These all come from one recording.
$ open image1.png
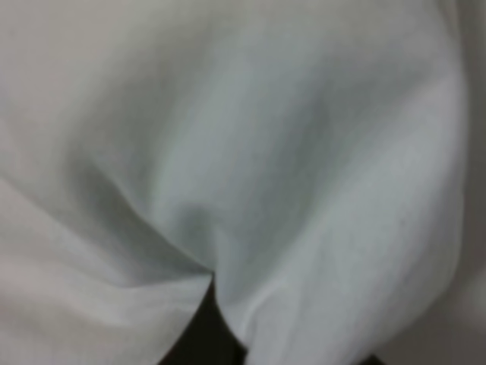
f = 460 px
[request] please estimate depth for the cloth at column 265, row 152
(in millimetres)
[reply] 123 mm
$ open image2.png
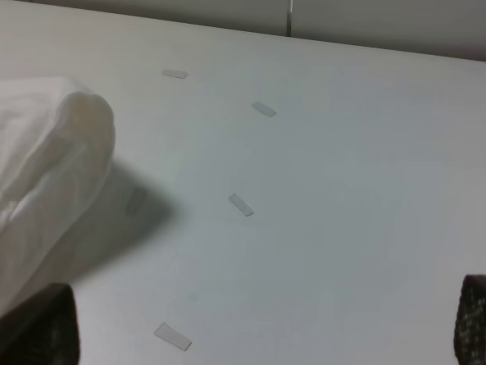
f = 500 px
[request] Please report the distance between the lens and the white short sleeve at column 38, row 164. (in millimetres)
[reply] 398 mm
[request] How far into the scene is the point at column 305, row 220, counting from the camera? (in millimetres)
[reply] 479 mm
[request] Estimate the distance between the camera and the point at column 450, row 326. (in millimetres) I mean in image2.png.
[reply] 404 mm
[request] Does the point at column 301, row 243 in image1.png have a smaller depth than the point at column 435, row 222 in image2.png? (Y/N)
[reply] Y
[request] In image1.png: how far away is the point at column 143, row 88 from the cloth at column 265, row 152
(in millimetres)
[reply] 37 mm
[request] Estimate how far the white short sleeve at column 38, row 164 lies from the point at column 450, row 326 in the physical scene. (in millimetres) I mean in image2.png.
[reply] 354 mm
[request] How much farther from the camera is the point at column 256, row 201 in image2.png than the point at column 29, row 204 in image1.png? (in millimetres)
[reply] 357 mm
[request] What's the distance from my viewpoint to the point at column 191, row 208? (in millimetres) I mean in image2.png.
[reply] 487 mm
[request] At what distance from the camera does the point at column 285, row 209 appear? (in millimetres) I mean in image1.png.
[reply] 125 mm
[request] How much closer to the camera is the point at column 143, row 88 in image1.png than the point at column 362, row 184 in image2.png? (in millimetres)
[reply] 388 mm
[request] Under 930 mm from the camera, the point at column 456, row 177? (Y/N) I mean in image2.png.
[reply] Y
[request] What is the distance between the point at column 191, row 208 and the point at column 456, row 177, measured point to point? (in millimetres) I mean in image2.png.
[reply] 275 mm
